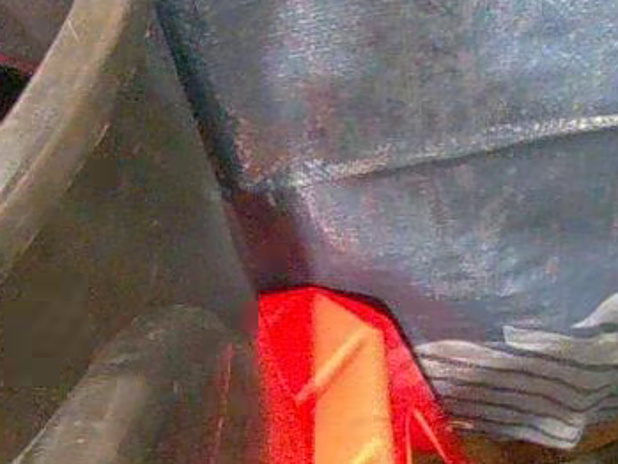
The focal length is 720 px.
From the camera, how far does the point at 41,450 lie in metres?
0.066

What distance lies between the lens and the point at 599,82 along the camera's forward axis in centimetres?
29.9

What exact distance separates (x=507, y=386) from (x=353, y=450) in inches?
9.70

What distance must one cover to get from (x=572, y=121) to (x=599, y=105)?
0.013 m

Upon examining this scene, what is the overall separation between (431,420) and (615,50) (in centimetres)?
36.8

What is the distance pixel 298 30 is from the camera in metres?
0.260

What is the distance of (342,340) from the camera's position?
39.6 cm

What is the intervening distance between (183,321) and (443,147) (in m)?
0.244

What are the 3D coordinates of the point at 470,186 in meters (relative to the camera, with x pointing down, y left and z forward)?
(-0.022, -0.079, 0.349)

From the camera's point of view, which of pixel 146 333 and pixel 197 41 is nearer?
pixel 146 333

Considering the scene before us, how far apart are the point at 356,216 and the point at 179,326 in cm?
26.8

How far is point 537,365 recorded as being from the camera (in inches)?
20.79

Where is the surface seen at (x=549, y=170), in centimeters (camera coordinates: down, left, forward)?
(-3.0, -11.8, 34.6)

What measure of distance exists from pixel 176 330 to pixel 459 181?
0.272 meters

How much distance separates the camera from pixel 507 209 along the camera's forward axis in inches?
14.47

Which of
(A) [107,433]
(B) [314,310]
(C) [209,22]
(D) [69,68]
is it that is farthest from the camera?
(B) [314,310]

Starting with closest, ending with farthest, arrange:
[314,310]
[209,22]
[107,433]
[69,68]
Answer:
[107,433] < [69,68] < [209,22] < [314,310]

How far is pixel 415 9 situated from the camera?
0.258 metres

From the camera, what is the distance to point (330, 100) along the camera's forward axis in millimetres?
289

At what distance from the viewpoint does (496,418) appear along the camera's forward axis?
2.073ft

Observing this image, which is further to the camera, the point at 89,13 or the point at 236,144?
the point at 236,144

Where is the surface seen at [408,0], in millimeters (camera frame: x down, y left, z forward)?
(-81, -35, 255)
